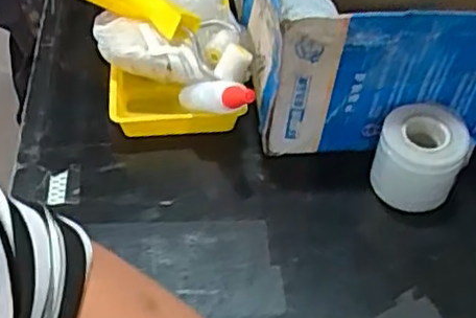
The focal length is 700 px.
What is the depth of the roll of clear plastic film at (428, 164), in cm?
56.6
